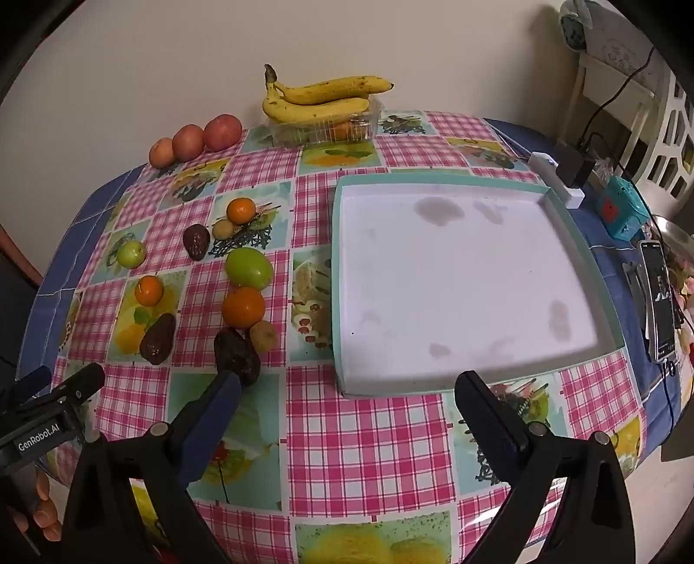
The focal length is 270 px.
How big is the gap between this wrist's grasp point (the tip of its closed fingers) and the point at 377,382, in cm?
7.1

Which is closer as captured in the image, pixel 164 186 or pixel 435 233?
pixel 435 233

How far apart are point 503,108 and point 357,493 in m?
0.697

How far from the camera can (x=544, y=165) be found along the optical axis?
29.5 cm

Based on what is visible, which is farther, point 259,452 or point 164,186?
point 164,186

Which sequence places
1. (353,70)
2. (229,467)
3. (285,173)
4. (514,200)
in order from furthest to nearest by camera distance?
(353,70), (285,173), (514,200), (229,467)

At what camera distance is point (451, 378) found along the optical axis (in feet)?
0.614

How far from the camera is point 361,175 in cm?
26.8

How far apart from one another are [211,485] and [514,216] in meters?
0.411

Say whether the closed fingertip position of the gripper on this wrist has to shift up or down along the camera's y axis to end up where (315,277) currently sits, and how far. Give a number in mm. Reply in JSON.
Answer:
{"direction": "up", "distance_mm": 55}

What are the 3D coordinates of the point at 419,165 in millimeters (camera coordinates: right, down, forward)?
(97, -176, 313)

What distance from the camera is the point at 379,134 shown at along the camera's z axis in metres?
0.382

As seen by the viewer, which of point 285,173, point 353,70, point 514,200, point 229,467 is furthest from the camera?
point 353,70

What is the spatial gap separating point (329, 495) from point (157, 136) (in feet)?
2.347

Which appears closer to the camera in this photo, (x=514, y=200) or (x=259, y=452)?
(x=259, y=452)

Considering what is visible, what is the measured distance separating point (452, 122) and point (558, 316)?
0.404 m

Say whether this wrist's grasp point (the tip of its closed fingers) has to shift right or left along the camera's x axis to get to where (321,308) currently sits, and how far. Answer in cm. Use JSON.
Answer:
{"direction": "left", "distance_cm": 2.2}

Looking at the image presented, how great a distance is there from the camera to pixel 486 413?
76mm

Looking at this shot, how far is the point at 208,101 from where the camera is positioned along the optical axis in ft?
1.250

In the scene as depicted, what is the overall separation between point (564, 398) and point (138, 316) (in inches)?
17.50

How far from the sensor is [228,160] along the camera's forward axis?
1.233ft

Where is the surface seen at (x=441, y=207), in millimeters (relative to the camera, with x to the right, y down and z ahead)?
(108, -102, 274)

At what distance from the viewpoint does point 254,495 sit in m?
0.150

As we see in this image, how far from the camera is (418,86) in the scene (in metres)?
0.386

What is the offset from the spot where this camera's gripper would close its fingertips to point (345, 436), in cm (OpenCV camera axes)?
(-0.1, 6.3, 4.4)

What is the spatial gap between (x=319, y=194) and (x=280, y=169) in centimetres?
8.4

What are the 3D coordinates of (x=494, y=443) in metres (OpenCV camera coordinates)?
(0.049, 0.048, 0.067)
